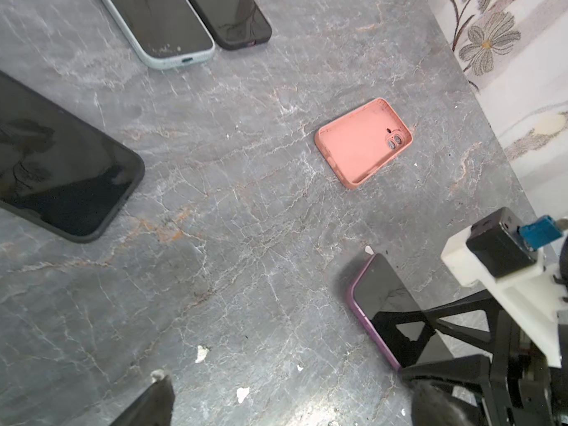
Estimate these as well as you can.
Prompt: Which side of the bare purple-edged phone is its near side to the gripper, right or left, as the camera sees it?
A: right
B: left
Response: B

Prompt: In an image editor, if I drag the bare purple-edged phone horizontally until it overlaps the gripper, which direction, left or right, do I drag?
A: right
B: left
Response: B

